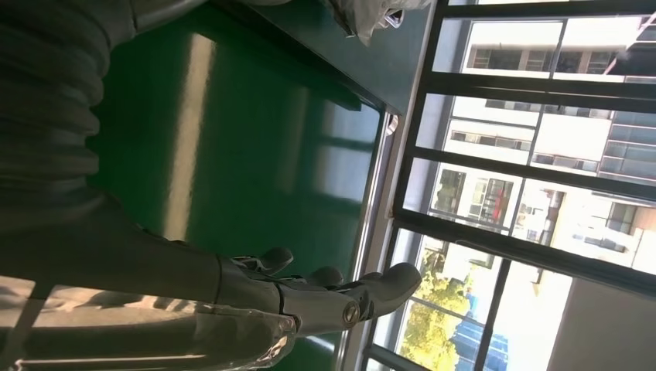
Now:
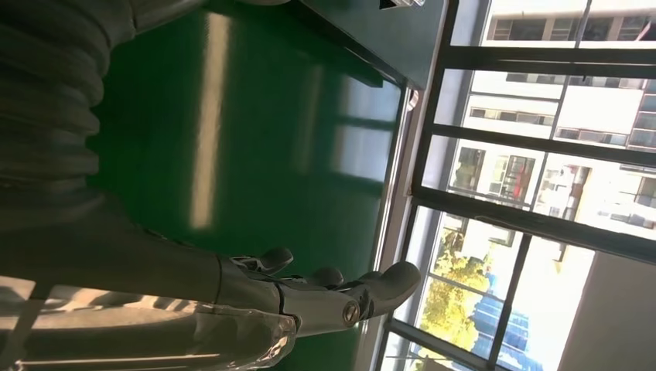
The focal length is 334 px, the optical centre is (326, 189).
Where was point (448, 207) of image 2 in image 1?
[428, 230]
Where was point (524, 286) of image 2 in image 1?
[503, 309]
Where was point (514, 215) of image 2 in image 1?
[493, 239]
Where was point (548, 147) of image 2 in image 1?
[525, 172]
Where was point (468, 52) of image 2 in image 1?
[449, 78]
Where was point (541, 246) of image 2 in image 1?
[520, 268]
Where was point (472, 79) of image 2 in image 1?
[453, 104]
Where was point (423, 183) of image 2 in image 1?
[404, 205]
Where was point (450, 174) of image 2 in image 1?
[431, 196]
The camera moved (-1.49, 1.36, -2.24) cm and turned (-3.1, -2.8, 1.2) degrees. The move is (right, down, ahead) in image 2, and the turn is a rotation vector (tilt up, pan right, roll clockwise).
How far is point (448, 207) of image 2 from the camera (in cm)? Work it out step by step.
Match in image 1: (428, 230)
Lens distortion: small
Corrected for the turn = (428, 230) rotated by (3.1, 2.8, -1.2) degrees = (446, 210)
Parallax in y = 210 - 207 = 3 px, too small to triangulate
Depth ≈ 274.8 cm
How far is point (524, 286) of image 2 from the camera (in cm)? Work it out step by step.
Match in image 1: (503, 309)
Lens distortion: small
Corrected for the turn = (503, 309) rotated by (3.1, 2.8, -1.2) degrees = (523, 288)
Parallax in y = 288 - 286 = 2 px, too small to triangulate
Depth ≈ 259.4 cm
